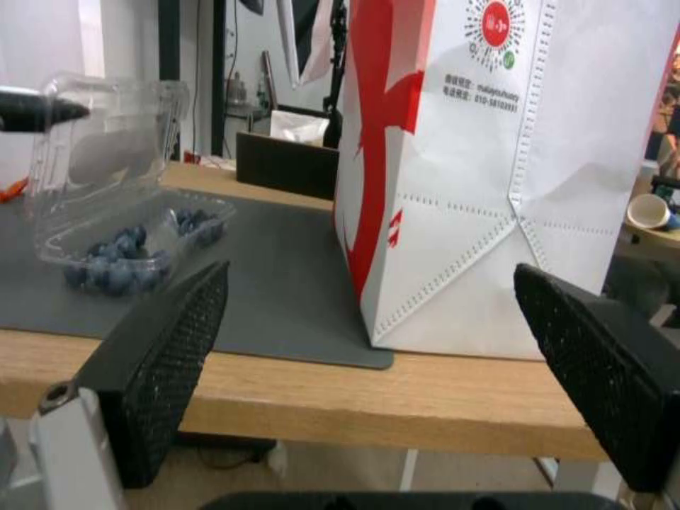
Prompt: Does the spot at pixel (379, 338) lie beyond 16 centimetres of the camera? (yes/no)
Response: Yes

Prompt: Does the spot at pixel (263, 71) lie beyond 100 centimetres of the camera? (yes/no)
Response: Yes

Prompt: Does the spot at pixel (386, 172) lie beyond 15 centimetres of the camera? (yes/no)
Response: Yes

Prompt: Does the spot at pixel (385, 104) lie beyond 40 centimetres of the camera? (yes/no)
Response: No

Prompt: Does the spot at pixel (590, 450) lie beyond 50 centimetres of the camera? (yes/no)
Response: No

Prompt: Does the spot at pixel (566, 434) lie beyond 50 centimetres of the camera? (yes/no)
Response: No

